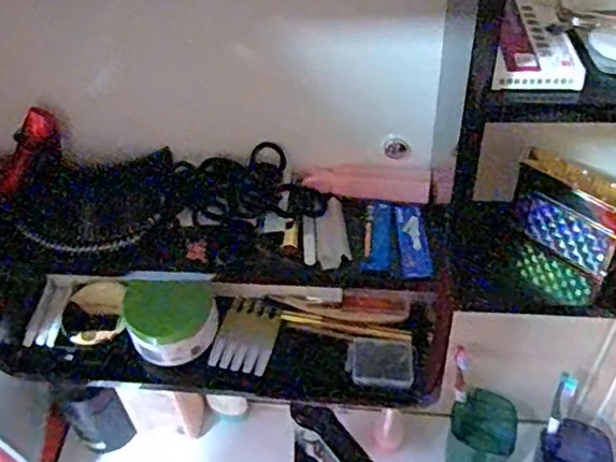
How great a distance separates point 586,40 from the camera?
385 millimetres

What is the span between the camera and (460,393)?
847 mm

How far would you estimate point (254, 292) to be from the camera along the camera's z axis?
2.389 feet

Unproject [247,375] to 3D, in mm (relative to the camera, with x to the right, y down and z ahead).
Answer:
(-64, 137, 648)

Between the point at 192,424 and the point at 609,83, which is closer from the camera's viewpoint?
the point at 609,83

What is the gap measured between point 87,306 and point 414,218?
38.9cm

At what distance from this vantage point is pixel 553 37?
14.88 inches

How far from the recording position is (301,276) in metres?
0.50

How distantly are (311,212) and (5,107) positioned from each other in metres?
0.28

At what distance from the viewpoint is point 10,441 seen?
0.79m

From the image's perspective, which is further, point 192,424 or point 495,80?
point 192,424

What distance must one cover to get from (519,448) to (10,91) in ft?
2.36

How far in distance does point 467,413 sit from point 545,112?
1.837ft

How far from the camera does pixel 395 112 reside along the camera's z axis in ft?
1.70

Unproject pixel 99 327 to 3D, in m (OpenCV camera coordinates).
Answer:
(-0.234, 0.100, 0.692)

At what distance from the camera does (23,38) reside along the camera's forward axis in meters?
0.48

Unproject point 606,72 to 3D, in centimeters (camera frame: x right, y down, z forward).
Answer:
(17.6, -9.7, 36.1)

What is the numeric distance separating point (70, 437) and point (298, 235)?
58.0 cm

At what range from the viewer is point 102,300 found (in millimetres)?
691

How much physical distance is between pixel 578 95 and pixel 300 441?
57.5 centimetres
